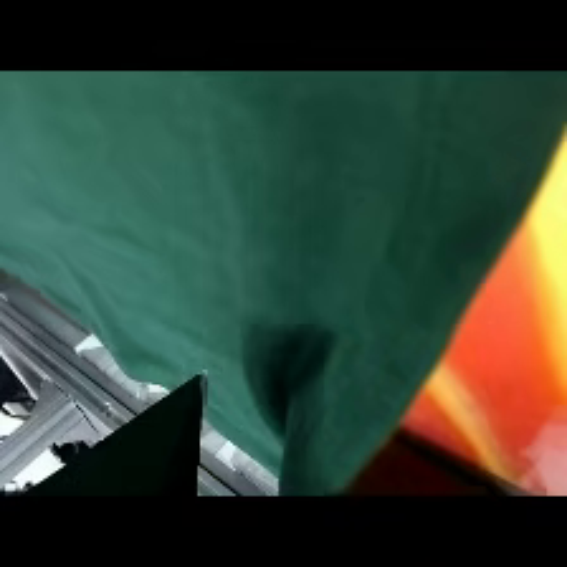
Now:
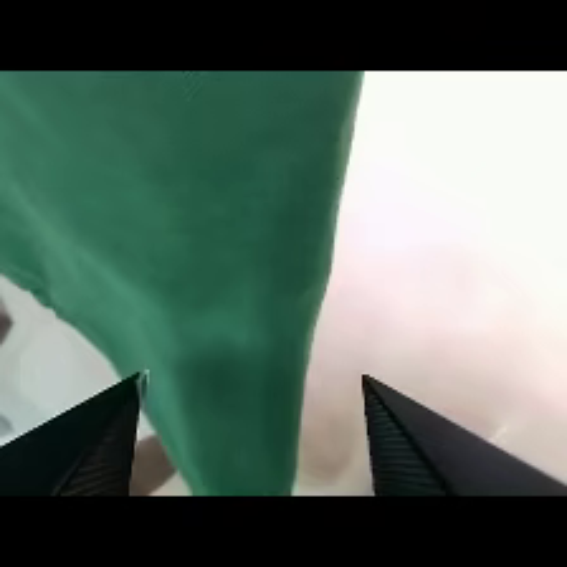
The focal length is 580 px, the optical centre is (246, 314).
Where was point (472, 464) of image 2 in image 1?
on the gripper
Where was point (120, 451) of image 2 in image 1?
on the gripper
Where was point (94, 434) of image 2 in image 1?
on the gripper
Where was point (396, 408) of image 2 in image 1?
on the gripper
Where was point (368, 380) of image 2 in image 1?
on the gripper
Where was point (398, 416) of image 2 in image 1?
on the gripper
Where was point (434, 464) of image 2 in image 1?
on the gripper
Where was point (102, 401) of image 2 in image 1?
on the gripper
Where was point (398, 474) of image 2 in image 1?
on the gripper
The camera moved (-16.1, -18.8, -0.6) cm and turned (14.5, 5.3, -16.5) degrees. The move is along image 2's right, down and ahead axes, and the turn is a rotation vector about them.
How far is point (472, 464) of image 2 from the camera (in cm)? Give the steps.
Match in image 1: it moves with the camera, so can't triangulate
Estimated depth: about 13.3 cm
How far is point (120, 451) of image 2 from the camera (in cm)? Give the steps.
Match in image 1: it moves with the camera, so can't triangulate
Estimated depth: about 17.3 cm
